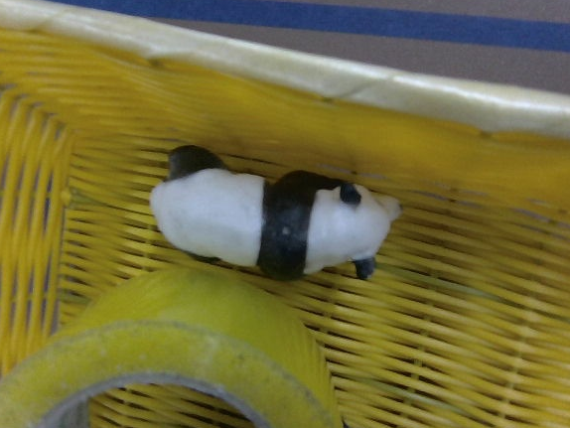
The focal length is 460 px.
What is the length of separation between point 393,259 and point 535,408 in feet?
0.26

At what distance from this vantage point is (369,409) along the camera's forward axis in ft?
0.61

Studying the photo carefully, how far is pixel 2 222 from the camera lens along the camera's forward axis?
184mm

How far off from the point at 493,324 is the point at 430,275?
30 millimetres

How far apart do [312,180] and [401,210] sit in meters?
0.04

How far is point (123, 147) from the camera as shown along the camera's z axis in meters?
0.20

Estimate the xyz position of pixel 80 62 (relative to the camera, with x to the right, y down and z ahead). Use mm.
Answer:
(-60, -44, 132)

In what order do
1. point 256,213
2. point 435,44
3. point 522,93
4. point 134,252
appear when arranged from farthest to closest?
point 134,252 > point 435,44 > point 256,213 > point 522,93

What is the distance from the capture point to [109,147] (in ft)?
0.64

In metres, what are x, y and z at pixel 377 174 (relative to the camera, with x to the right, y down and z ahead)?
(0.036, -0.016, 0.181)

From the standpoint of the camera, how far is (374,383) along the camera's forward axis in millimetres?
186

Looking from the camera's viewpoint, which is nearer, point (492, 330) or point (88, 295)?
point (492, 330)

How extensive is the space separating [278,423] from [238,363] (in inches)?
0.72

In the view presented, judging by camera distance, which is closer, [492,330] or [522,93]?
[522,93]

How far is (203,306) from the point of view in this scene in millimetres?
121

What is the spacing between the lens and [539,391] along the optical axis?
0.18 meters

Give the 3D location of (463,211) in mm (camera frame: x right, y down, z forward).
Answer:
(69, -1, 179)

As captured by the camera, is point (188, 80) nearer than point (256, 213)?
Yes

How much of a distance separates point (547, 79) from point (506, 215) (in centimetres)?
5.2

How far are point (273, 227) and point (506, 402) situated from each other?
117 millimetres

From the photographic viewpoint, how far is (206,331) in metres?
0.11

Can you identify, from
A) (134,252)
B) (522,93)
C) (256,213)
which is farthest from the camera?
(134,252)

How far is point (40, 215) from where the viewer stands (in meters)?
0.20
